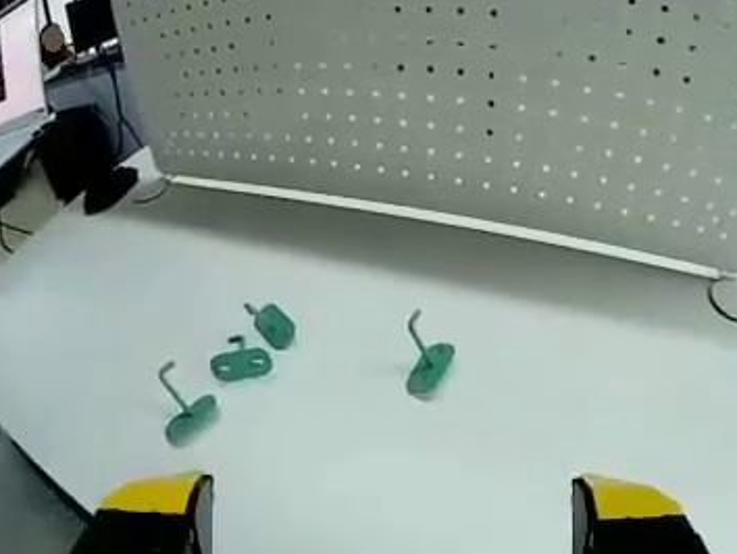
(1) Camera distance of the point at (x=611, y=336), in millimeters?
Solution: 300 millimetres
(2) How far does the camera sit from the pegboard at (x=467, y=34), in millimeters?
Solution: 300 millimetres
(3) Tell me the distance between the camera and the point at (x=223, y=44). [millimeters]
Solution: 389 millimetres
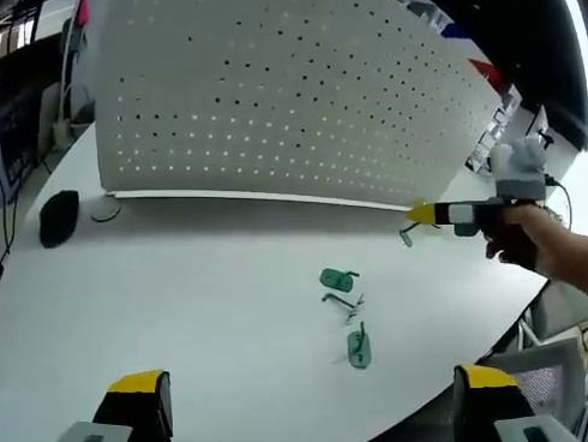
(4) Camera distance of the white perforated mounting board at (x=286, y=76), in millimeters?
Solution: 295 millimetres
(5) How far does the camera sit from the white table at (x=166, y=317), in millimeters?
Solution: 222 millimetres
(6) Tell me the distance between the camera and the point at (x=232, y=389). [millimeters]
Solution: 188 millimetres
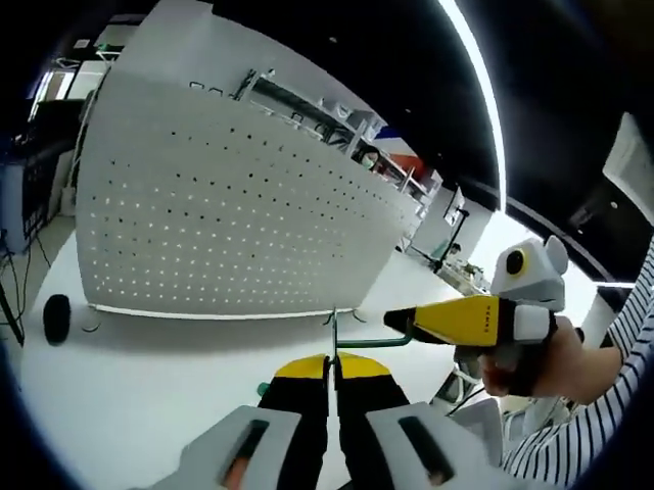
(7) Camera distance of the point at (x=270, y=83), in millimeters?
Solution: 1671 millimetres
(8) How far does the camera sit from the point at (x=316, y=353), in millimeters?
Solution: 426 millimetres
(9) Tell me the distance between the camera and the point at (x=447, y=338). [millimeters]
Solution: 89 millimetres
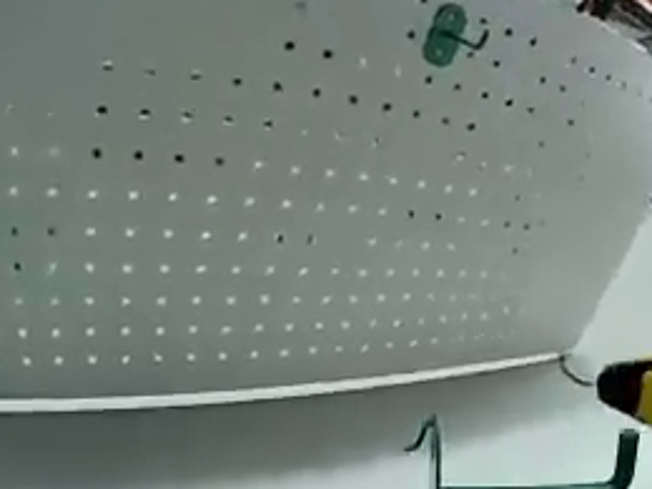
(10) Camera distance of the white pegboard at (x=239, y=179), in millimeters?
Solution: 337 millimetres
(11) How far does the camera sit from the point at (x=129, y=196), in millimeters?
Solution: 314 millimetres
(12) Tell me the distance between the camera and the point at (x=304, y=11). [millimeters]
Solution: 294 millimetres
